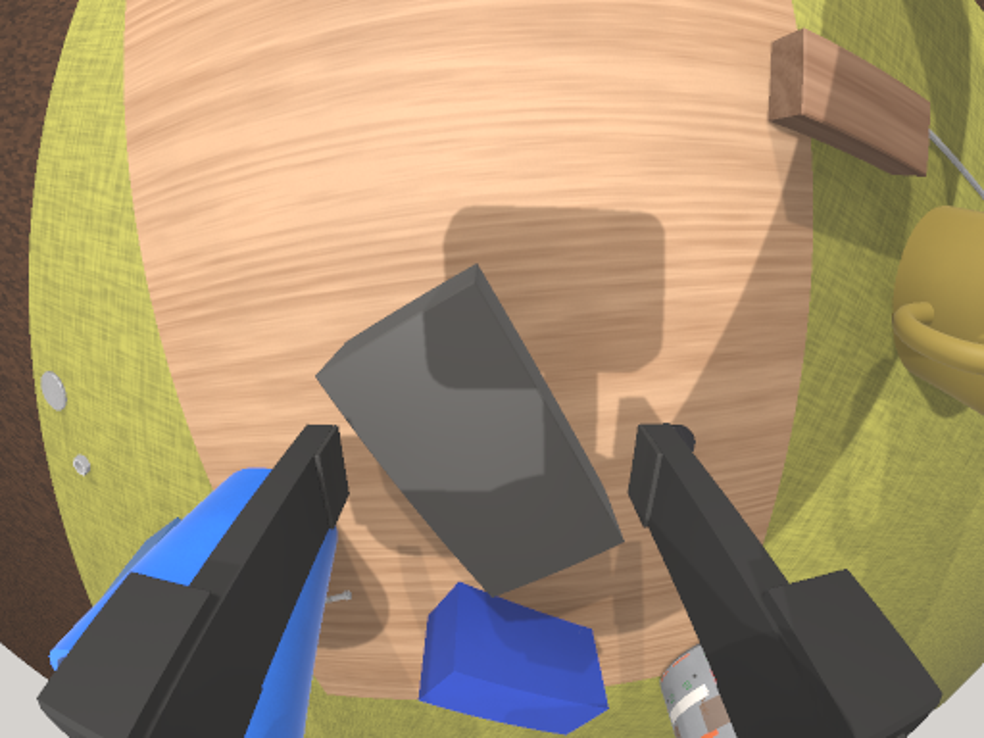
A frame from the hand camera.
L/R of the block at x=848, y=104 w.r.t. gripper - right
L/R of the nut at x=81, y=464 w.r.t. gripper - left
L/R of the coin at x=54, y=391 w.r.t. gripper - left
